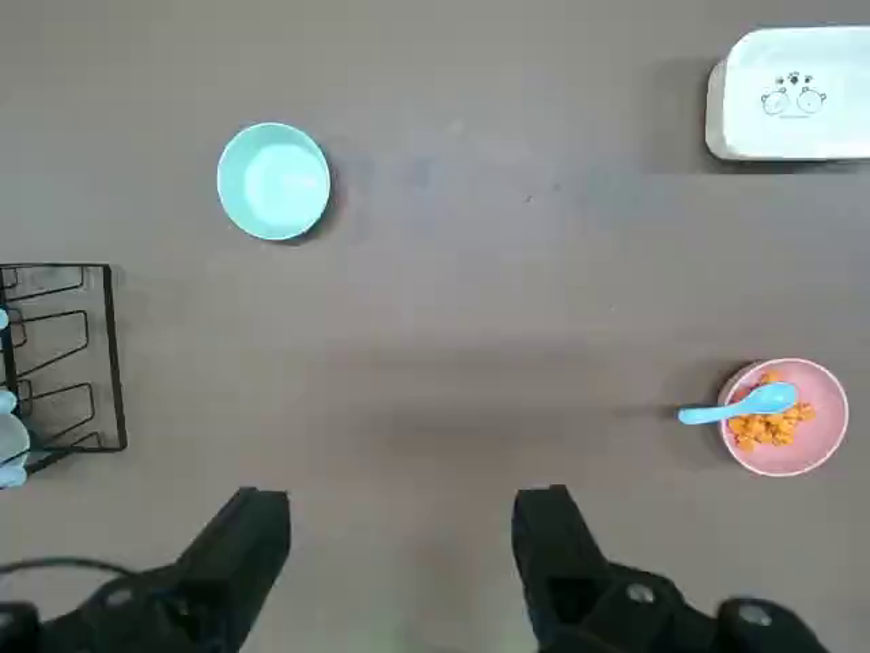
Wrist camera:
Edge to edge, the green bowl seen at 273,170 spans 11.7 cm.
